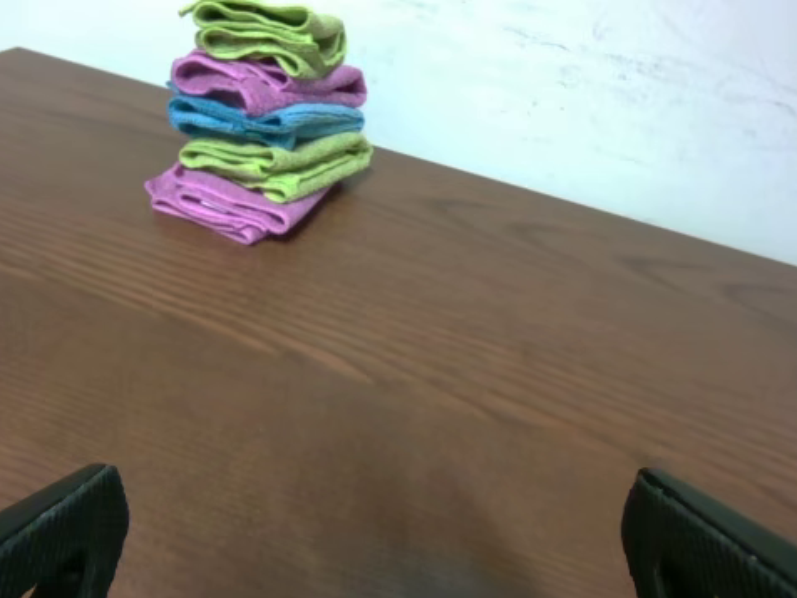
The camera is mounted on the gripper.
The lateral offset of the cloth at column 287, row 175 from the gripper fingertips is 6.6cm to the left.
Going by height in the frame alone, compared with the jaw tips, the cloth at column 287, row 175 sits higher.
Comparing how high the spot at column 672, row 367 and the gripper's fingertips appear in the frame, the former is higher.
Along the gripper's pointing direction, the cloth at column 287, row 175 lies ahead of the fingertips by 35.4cm.
